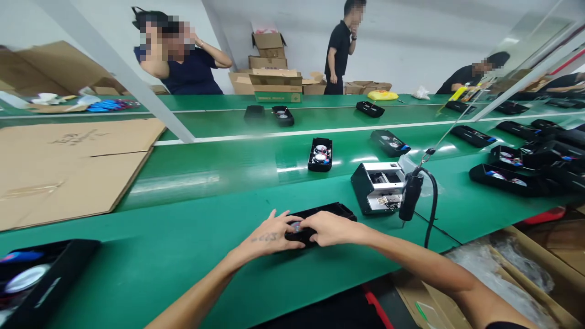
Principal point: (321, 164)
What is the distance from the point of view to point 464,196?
56.1 cm

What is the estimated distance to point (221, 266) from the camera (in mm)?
250

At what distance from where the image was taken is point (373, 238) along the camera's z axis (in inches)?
10.52

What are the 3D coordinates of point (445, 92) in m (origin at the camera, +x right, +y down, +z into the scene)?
(1.784, -1.376, 2.064)

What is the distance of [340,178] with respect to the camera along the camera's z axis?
0.590 meters

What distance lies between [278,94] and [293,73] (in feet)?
0.919

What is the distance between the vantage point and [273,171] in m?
0.597

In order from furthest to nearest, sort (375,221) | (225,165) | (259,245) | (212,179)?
1. (225,165)
2. (212,179)
3. (375,221)
4. (259,245)

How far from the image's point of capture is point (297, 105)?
45.40 inches

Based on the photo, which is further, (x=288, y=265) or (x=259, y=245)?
(x=288, y=265)

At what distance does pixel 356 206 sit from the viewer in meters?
0.505

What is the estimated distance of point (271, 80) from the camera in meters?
0.974

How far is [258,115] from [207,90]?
91.7 centimetres

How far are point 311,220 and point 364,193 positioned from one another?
219 millimetres

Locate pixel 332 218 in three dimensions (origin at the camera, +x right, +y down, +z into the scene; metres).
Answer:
(0.025, 0.157, 0.313)

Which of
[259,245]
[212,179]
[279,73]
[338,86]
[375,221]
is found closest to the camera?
[259,245]

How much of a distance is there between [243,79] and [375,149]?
3.769ft

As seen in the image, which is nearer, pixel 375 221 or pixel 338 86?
pixel 375 221

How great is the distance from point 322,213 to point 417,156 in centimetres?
77.6

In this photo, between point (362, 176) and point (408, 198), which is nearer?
point (408, 198)

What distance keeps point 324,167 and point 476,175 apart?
66.1 cm

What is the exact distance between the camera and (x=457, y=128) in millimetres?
979

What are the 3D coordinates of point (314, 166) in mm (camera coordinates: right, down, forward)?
(-26, 15, 576)
